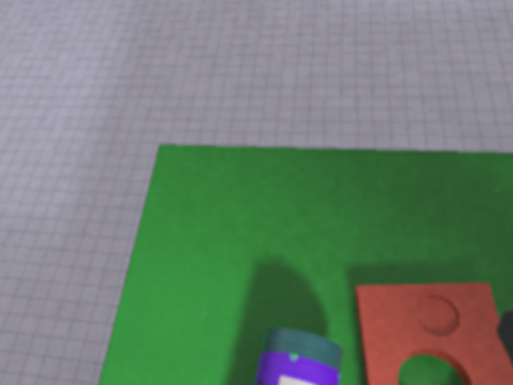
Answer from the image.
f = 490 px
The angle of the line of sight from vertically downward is 31°.
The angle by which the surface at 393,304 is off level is 0°.
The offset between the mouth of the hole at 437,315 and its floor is 0.5cm.
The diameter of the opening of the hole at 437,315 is 2.8cm.
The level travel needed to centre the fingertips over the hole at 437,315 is 12.9cm.
